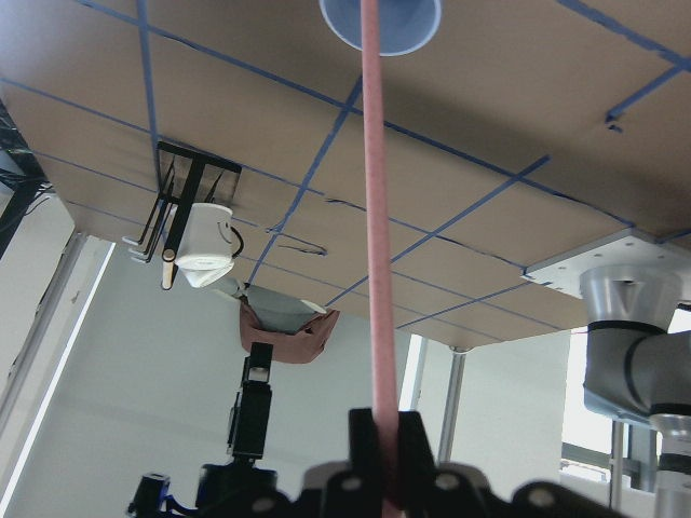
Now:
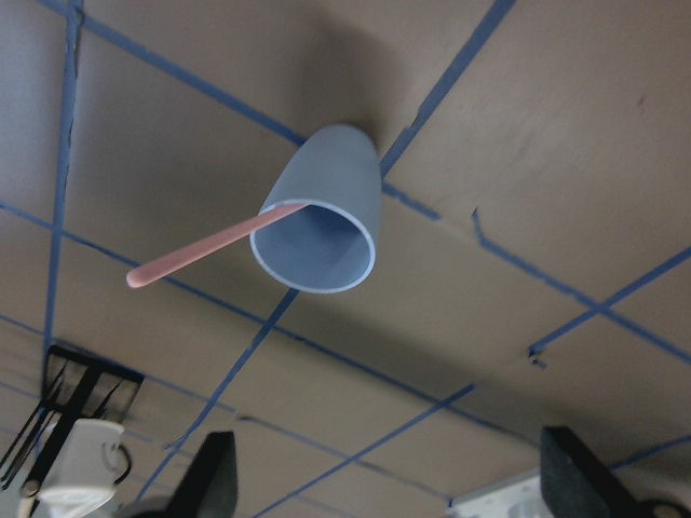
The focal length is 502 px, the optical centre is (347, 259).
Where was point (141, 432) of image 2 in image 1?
[246, 218]
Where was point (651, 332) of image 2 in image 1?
out of view
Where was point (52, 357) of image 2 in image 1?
[161, 153]
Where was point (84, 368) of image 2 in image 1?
[190, 161]
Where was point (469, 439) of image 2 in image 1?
[542, 212]
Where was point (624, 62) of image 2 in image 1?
out of view
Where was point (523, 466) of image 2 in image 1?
[596, 235]
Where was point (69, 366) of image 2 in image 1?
[177, 160]
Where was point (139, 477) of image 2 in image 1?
[250, 257]
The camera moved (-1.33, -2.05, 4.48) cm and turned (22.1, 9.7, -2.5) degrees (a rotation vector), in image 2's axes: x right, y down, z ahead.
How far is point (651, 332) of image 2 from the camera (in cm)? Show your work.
Same point in image 1: out of view, so can't triangulate
Depth ≈ 46.3 cm
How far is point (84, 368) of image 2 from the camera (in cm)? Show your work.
Same point in image 1: (190, 161)
Lens distortion: small
Corrected for the turn = (190, 161) rotated by (-22.1, -9.7, 2.5) degrees = (91, 348)
Disparity in y = 348 − 368 = -20 px
Pixels from centre = 348 − 259 = 89 px
Depth = (focal length × move down − pixels from centre × move ahead) / disparity = (502 × (-2.05) − 89 × 4.48) / (-20) = (-1029.1 − 398.72) / (-20) = -1427.82 / (-20) = 71.4 cm
